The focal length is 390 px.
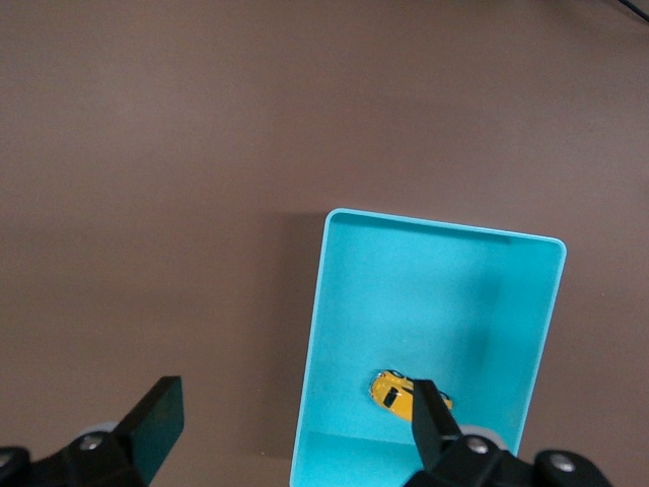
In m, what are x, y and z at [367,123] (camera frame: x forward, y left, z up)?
(0.466, -0.048, 0.145)

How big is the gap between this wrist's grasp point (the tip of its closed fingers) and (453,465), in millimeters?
79

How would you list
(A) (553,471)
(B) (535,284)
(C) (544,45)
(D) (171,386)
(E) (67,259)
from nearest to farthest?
(A) (553,471) → (D) (171,386) → (B) (535,284) → (C) (544,45) → (E) (67,259)

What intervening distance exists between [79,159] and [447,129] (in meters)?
0.45

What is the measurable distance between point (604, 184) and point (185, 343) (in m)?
0.56

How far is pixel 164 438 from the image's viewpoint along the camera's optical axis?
0.438 feet

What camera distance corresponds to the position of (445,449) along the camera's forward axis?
0.362 ft

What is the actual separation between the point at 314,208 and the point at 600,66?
375 millimetres

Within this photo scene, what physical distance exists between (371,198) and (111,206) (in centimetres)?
32.2

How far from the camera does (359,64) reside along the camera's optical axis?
457 mm

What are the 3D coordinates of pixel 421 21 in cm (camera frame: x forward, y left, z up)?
(44.9, -10.9, 25.8)

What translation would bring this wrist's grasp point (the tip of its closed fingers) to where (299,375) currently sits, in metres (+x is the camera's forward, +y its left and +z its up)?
(0.350, 0.025, -0.112)

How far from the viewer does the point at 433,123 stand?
1.529 feet

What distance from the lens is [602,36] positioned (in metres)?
0.45

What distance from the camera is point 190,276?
0.49 meters

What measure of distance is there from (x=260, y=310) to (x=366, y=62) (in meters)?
0.33

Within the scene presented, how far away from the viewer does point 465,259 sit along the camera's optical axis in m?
0.49

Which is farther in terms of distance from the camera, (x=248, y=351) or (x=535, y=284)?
(x=248, y=351)

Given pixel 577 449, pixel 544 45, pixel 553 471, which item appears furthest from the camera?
pixel 577 449

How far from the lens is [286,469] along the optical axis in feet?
1.75

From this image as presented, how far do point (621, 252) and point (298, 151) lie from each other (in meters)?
0.42

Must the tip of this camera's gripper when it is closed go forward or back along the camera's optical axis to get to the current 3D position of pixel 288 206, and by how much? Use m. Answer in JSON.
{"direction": "forward", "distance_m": 0.318}

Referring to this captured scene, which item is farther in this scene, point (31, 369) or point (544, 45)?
point (31, 369)

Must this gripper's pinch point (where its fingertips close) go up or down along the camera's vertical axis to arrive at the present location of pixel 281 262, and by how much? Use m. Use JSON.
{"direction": "up", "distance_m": 0.038}

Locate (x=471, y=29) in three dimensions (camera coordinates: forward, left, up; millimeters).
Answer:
(450, -167, 249)

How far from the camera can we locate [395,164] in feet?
1.55

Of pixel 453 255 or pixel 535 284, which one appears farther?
pixel 453 255
